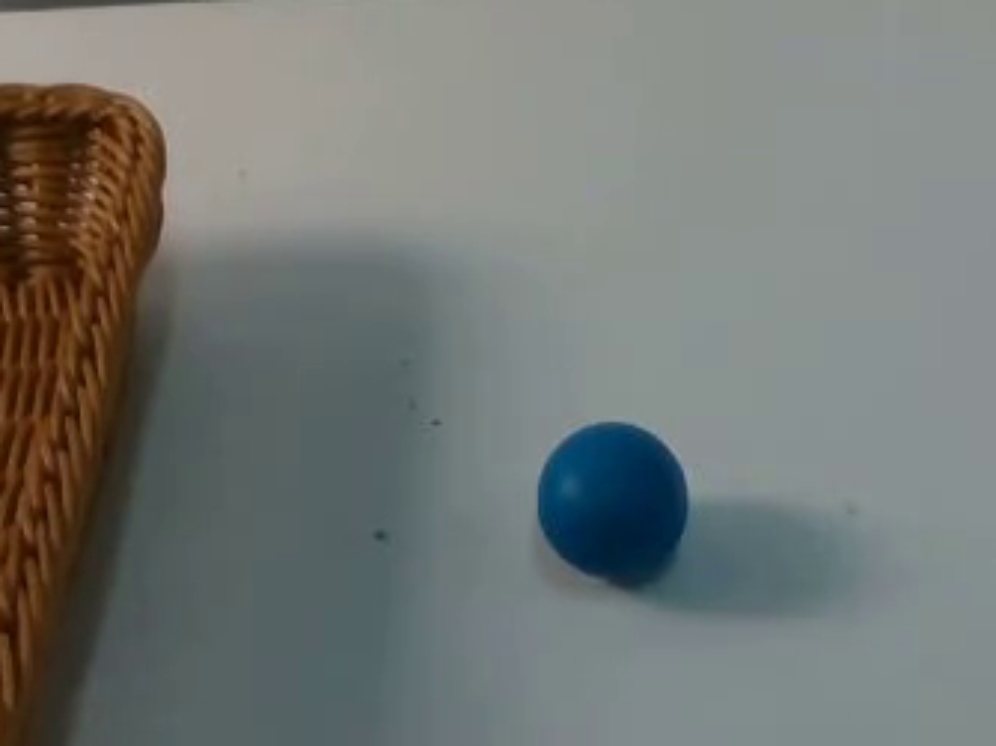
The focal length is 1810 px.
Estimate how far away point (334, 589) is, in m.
0.497
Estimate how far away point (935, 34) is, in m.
0.651
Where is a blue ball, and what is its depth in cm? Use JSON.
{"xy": [616, 500], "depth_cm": 46.5}
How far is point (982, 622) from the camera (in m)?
0.473
